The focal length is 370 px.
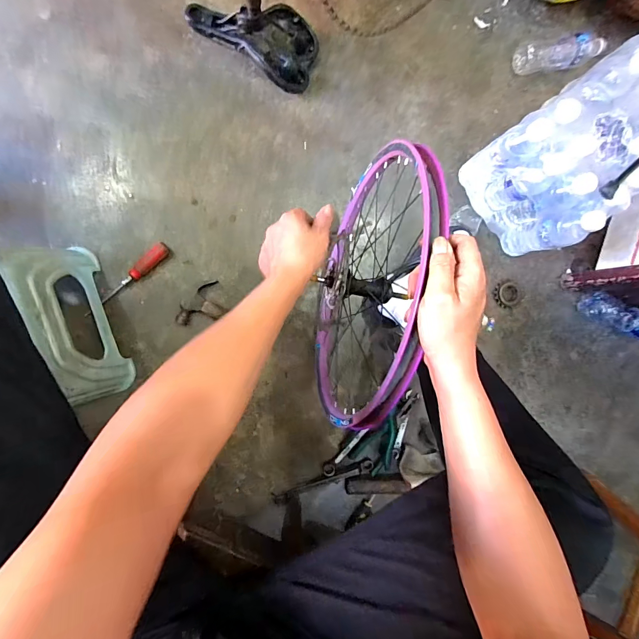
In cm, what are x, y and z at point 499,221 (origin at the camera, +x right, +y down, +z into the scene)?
(40.0, -21.7, 81.7)

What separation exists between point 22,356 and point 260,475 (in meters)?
0.469

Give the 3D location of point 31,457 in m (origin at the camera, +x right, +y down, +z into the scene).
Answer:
(-0.304, 0.146, 0.388)

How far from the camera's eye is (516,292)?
83.3 centimetres

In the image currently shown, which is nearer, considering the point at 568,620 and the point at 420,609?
the point at 568,620

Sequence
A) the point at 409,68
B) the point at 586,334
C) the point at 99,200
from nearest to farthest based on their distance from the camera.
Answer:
1. the point at 99,200
2. the point at 409,68
3. the point at 586,334

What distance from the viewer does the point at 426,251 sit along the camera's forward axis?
1.189 feet

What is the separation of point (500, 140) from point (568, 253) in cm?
36.4

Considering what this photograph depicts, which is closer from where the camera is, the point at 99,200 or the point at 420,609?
the point at 420,609

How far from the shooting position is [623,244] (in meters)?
0.806

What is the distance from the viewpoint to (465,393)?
1.119 feet

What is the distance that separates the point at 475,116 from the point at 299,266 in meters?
0.674

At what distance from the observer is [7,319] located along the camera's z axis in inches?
17.84

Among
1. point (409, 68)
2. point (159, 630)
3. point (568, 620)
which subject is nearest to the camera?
point (568, 620)

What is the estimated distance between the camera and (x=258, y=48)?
0.688 m

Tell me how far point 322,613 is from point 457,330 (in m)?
0.326

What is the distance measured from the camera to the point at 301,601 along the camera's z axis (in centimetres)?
38.9

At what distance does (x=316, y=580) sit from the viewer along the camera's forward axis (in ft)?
1.310

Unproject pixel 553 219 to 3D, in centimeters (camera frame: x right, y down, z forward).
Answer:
(43.4, -18.6, 68.1)

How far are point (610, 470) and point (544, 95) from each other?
89.2 centimetres

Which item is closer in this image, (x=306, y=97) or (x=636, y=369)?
(x=306, y=97)

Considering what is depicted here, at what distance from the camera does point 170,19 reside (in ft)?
2.303

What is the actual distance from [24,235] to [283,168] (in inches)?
19.65
